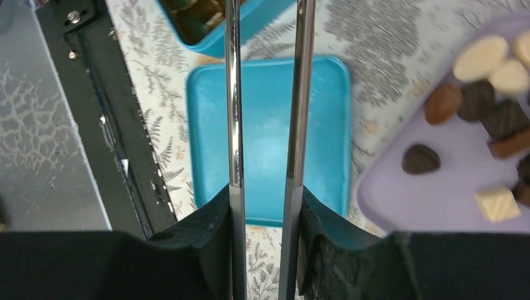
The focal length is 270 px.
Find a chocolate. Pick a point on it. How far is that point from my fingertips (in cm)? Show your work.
Where the fingertips would meet: pixel (266, 186), depth: about 14.9 cm
Chocolate: pixel (420, 162), depth: about 24.7 cm
Ahead = object depth - fingertip depth = 24.7 - 14.9 = 9.8 cm
Right of the fingertips: about 14.1 cm
Down from the fingertips: about -0.9 cm
Distance = sqrt(ahead^2 + right^2 + down^2) = sqrt(9.8^2 + 14.1^2 + (-0.9)^2) = 17.2 cm
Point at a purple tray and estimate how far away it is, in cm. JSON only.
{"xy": [424, 202], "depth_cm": 26.6}
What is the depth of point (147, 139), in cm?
36.0
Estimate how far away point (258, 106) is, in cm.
30.2
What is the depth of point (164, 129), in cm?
35.0
